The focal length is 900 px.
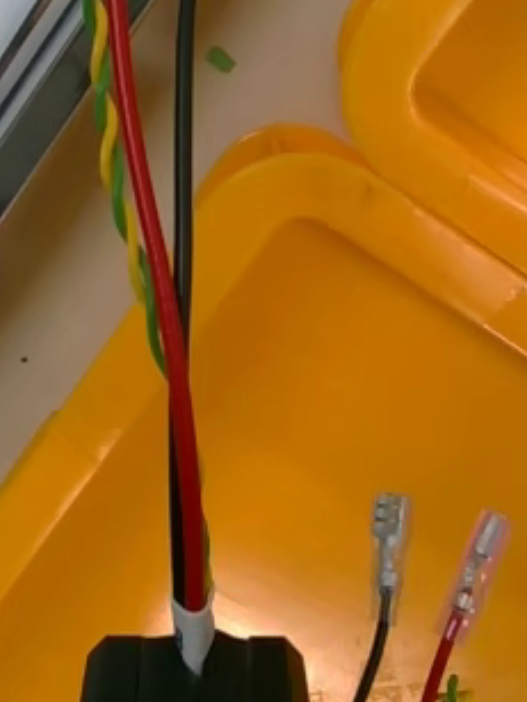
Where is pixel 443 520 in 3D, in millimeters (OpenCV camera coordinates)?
(58, 54, 309)

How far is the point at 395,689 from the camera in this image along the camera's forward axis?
339mm

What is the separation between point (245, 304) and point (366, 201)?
8.6cm

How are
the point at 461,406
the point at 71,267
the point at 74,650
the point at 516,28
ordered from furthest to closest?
1. the point at 74,650
2. the point at 461,406
3. the point at 71,267
4. the point at 516,28

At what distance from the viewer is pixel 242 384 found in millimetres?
284

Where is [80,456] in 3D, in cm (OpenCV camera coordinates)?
(-4.4, 2.5, 21.8)

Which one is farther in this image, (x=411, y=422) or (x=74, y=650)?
(x=74, y=650)

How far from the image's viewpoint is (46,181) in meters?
0.256

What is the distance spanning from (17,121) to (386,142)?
9.7cm

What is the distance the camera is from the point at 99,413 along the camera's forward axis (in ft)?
0.697

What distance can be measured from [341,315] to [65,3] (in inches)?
4.76

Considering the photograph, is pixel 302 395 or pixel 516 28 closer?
pixel 516 28

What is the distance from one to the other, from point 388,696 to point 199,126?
0.215 meters

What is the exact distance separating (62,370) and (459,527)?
0.457ft

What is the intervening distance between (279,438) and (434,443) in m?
0.049

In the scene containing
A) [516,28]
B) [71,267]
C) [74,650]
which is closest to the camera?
[516,28]

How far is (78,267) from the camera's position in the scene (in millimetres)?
269

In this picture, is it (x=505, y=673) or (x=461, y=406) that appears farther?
(x=505, y=673)

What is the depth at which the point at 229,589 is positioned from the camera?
1.042 ft

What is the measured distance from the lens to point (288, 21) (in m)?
0.239

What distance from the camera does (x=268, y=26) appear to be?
0.239 m

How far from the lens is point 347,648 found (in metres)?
0.330

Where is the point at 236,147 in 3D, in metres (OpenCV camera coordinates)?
(-0.008, -0.058, 0.252)
